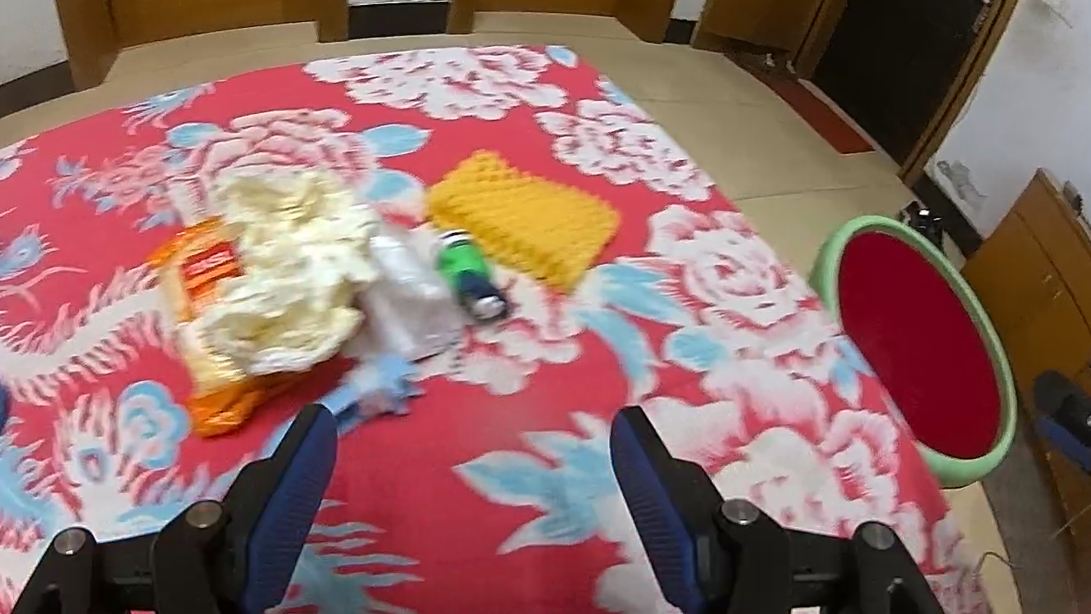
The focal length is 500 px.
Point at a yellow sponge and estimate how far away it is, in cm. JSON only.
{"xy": [537, 226], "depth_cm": 23.0}
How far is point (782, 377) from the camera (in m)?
0.21
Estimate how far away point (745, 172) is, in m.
1.37
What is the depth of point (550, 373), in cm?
19.8
